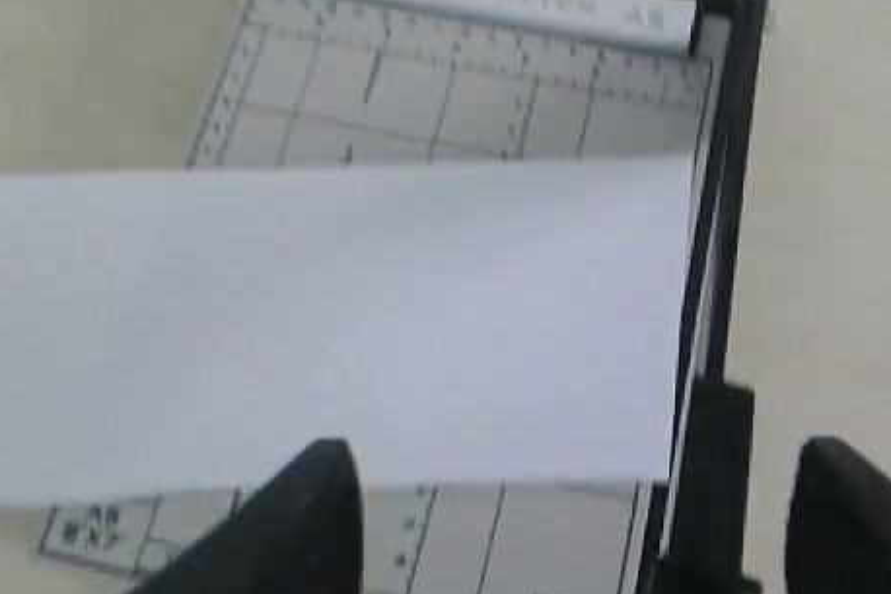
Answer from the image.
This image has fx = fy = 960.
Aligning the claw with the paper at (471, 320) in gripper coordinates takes 33 millimetres to the left and 56 millimetres down.
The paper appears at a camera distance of 306 millimetres.
